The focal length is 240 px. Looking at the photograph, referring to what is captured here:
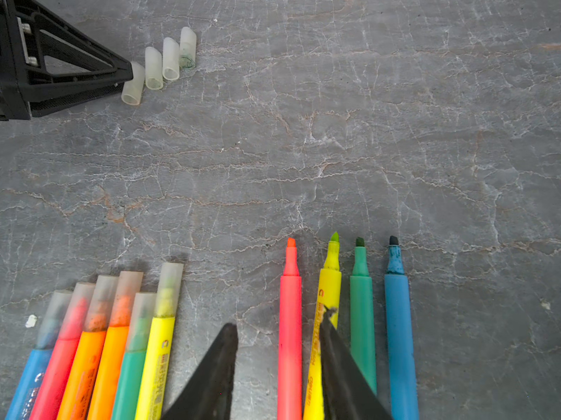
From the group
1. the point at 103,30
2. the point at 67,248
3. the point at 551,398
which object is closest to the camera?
the point at 551,398

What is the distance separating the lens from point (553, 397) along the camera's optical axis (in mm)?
156

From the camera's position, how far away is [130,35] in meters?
0.247

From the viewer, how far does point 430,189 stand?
0.629ft

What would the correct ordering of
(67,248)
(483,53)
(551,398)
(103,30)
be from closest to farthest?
(551,398), (67,248), (483,53), (103,30)

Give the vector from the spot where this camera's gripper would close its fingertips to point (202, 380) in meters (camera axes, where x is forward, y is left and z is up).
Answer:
(-0.029, 0.019, 0.003)

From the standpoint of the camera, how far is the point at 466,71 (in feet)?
0.711

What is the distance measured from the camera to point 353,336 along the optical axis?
15.9 cm

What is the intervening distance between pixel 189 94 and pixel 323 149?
13.9cm

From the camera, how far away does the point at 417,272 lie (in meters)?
0.177

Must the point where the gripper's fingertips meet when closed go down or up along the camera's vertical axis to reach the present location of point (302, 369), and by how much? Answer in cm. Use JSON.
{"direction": "down", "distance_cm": 5.4}

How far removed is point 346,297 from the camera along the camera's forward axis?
0.575 feet

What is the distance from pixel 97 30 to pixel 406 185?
35.1cm

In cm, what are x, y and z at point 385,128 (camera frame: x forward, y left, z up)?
(20.6, -9.1, 6.6)

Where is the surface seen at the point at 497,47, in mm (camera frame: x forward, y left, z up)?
(222, -203, 144)

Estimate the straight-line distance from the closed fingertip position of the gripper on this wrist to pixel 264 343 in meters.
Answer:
0.085

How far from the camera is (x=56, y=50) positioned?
0.193 metres

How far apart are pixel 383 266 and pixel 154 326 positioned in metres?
0.167

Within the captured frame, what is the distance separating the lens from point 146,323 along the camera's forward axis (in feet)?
0.548

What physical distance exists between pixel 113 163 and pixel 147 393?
0.569 feet

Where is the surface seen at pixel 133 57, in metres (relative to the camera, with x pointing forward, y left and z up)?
(0.240, 0.154, 0.149)

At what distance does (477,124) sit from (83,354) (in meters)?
0.343

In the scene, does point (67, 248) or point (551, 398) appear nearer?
point (551, 398)

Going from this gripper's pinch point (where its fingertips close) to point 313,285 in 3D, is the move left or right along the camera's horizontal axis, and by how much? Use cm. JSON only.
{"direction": "right", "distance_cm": 2.8}

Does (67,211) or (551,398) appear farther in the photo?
(67,211)

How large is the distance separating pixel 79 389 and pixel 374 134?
278 mm
